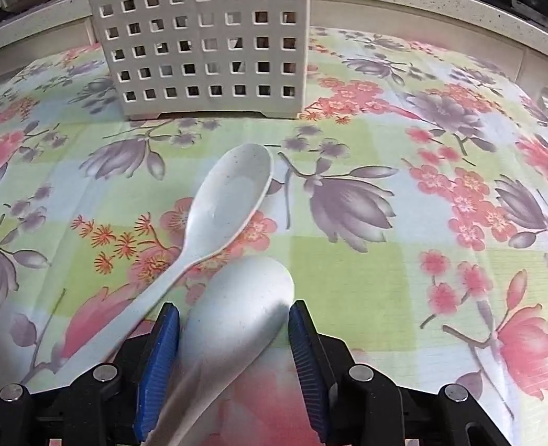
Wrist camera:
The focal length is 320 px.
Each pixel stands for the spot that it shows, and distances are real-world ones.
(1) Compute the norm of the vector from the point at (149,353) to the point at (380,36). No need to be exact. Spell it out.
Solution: Four hundred seventy-nine millimetres.
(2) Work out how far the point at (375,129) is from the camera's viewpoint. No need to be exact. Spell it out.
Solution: Two hundred twenty-six millimetres.
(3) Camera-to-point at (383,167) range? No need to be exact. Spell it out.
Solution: One hundred ninety-seven millimetres.
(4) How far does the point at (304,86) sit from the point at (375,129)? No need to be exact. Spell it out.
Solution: Sixty-two millimetres.
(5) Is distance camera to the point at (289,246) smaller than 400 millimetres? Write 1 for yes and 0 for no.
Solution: 1
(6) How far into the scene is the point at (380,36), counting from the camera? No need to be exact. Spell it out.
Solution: Three hundred ninety-six millimetres.
